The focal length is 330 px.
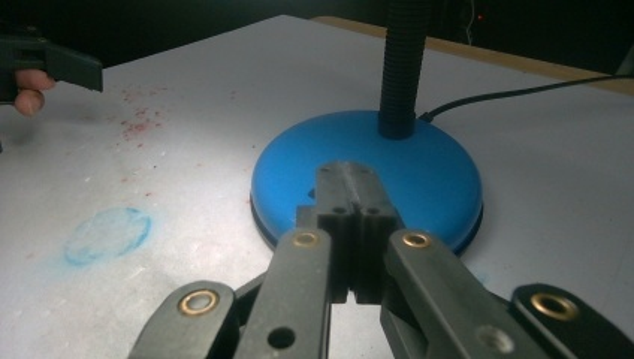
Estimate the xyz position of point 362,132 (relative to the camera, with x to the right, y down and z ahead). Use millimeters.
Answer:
(32, -33, 221)

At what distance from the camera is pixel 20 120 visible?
0.31 meters

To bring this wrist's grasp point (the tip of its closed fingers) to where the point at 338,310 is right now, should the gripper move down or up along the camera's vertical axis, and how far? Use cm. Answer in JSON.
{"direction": "down", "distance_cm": 5.2}

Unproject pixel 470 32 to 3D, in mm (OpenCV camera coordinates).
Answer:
(764, -732, 1592)

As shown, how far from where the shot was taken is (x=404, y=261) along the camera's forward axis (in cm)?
6.6

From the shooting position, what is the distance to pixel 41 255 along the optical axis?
7.33 inches

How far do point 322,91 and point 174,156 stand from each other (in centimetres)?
15.6

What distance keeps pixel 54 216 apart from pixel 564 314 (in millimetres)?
263

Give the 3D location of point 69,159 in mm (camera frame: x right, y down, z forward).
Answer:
(-197, -17, 258)

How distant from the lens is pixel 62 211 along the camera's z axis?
0.698 feet

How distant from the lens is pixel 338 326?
14.5 cm

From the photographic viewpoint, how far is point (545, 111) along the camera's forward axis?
0.908ft

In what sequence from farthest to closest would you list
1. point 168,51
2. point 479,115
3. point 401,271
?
point 168,51, point 479,115, point 401,271

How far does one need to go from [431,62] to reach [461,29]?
1476mm

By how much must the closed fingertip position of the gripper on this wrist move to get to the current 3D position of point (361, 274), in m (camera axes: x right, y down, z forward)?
(0.002, 0.015, -0.031)

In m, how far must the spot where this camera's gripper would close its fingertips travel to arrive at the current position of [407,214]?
0.06

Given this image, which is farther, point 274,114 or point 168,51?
point 168,51

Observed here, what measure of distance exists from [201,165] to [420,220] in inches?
6.53

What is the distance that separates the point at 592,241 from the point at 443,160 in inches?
3.44

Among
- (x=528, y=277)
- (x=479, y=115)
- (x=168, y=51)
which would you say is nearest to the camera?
(x=528, y=277)

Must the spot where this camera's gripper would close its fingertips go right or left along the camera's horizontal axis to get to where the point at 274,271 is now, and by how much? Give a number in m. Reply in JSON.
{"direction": "left", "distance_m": 0.017}

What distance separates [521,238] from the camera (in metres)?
0.18

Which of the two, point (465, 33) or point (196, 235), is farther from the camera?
point (465, 33)

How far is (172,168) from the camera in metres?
0.24

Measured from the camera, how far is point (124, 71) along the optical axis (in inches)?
15.54

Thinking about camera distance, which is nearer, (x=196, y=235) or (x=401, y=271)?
(x=401, y=271)

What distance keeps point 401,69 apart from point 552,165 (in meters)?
0.13
